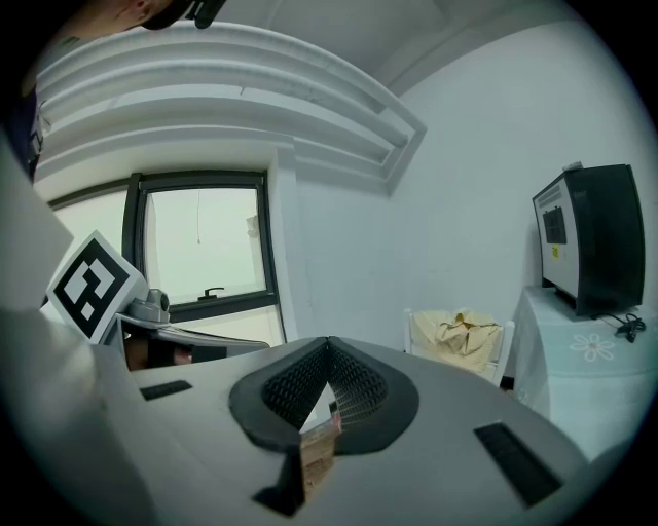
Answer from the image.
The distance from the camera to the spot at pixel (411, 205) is 116.9 cm.
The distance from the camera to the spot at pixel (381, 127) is 93.7 cm.
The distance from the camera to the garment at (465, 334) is 30.1 cm.
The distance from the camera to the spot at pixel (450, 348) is 32.8 cm.
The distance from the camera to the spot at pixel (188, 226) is 76.0 cm.
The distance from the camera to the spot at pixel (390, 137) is 103.5 cm.
